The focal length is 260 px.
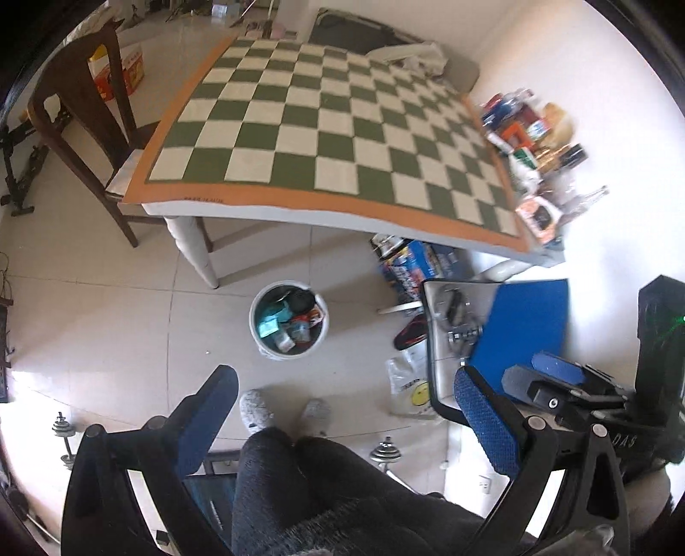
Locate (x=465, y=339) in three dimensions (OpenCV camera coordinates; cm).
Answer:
(39.0, 15.7, 80.5)

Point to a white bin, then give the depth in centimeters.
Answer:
(289,319), 85.0 centimeters

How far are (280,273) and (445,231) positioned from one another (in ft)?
2.635

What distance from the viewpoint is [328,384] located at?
1.064 meters

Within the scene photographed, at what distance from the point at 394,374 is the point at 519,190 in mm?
905

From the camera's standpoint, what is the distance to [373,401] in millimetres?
1109

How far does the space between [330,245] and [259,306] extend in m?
0.542

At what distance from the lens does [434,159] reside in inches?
21.37

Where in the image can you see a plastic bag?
(411, 389)

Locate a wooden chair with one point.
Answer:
(86,120)

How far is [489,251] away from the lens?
1.869ft

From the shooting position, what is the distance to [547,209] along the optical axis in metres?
0.568

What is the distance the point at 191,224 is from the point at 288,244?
2.167 feet

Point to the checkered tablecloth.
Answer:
(326,128)

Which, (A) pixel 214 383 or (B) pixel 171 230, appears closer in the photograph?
(A) pixel 214 383

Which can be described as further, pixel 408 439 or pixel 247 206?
pixel 408 439

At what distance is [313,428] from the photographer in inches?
36.44

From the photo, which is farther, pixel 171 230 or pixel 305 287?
pixel 305 287

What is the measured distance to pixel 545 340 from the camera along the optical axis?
2.036 feet

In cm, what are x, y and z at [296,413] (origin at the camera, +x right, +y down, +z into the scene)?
(-21.3, 50.1, 98.9)

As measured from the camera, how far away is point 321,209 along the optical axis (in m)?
0.401
